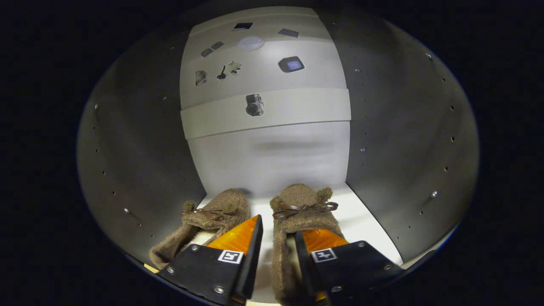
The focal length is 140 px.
Length of the straight line joining the spot at (249, 179) and the pale cabinet shelf at (365, 221)? No need to be exact. Spell it out. twenty-four centimetres
So how far away from us is the pale cabinet shelf at (365, 221) in this picture? No need to be exact. Spell it out. seventeen centimetres
Given the spot at (245, 225) and the spot at (170, 97), return the one farther from the camera. the spot at (170, 97)
What depth does the camera see the spot at (343, 142) at? No need to be exact. Spell it out. twenty-five centimetres
distance from camera to the spot at (208, 70)? No need to be exact. Spell it out. twenty centimetres
Can you estimate how far the spot at (170, 97) is from the spot at (261, 175)? No need to be exact. Spell it out. twenty-seven centimetres
